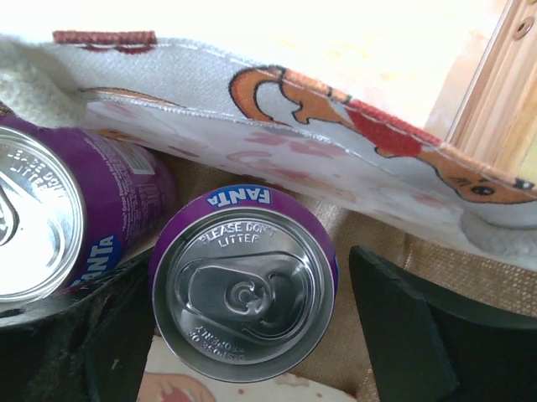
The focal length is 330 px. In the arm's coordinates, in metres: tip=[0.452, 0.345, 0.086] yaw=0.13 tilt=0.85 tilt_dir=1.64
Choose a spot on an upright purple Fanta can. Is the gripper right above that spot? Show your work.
Upright purple Fanta can: pixel (244, 293)
Going straight down, the gripper lands at: (260, 248)
Gap right in the image ≈ -0.008 m
Gap up in the image ≈ -0.005 m
Image right, in the arm's axes = (cos(yaw), sin(yaw)) = (cos(0.13), sin(0.13)) = (0.992, 0.130)
Image up, in the arm's axes = (-sin(yaw), cos(yaw)) = (-0.130, 0.992)
Move = gap right × image right + gap up × image up = -0.008 × (0.992, 0.130) + (-0.005) × (-0.130, 0.992) = (-0.007, -0.006) m
New position = tip + move = (0.452, 0.345) + (-0.007, -0.006) = (0.445, 0.339) m
Length of the move = √((-0.007)² + (-0.006)²) = 0.009 m
Lined up (within 0.02 m)? 0.009 < 0.02, so yes
